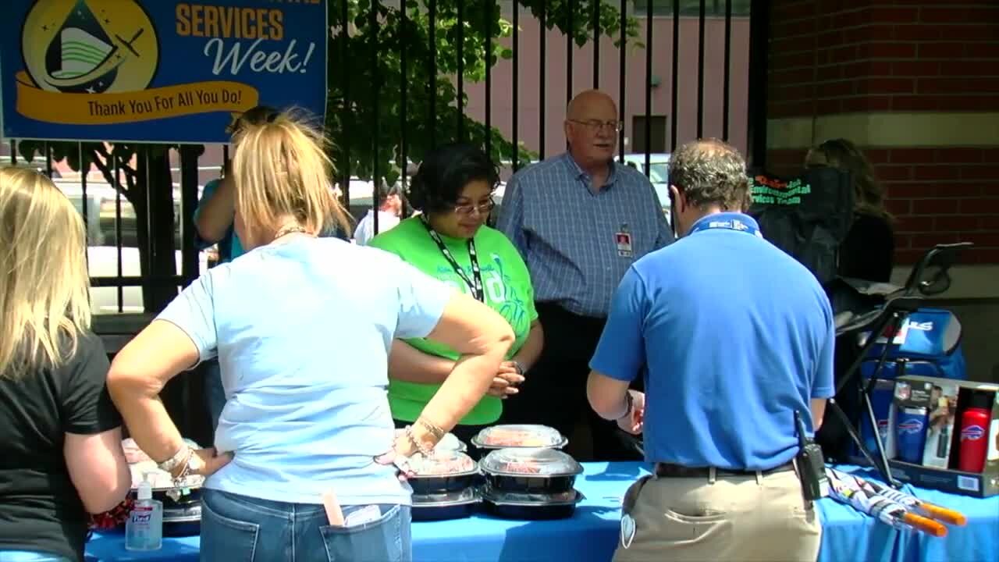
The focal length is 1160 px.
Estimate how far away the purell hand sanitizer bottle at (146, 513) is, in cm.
277.1
